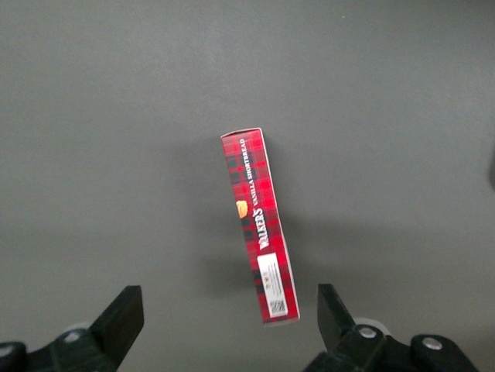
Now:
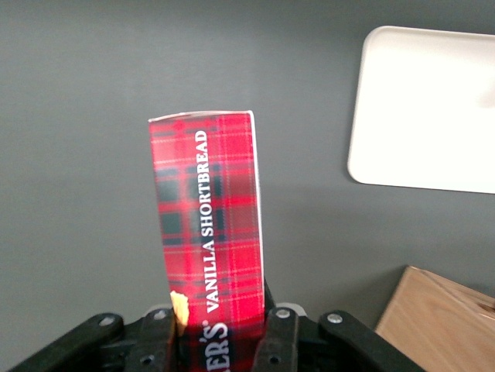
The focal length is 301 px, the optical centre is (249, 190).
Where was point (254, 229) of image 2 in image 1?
moved
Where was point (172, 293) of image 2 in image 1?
moved
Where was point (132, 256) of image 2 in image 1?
[192, 272]
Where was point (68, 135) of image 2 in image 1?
[124, 101]
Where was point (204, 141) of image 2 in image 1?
moved
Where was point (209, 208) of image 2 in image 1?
moved
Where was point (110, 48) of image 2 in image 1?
out of view
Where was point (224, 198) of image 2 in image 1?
moved
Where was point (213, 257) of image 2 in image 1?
moved
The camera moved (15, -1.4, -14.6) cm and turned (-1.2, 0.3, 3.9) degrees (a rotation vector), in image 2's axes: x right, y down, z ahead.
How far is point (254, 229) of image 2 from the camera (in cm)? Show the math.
Match in image 1: it moved, so can't triangulate
Depth ≈ 11.3 cm
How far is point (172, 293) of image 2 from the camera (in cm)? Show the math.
Match in image 1: it moved, so can't triangulate
Depth ≈ 11.5 cm
